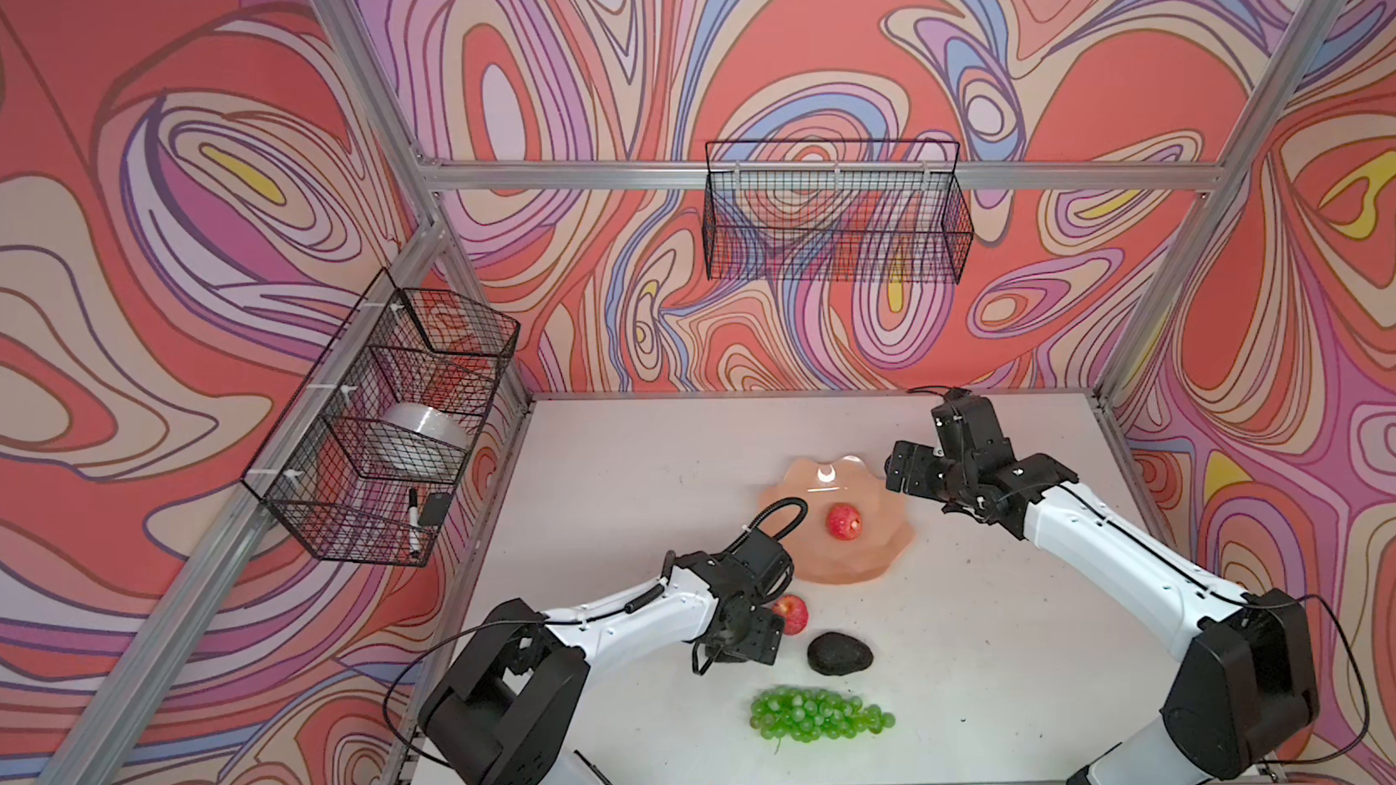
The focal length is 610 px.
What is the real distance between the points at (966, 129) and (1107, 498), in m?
0.664
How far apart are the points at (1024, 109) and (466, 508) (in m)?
1.097
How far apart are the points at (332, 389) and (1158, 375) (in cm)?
128.2
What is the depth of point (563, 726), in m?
0.465
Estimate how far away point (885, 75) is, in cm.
85.7
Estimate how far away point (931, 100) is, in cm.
87.4
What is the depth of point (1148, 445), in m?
1.165
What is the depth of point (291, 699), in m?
0.685
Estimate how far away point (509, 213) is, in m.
0.977
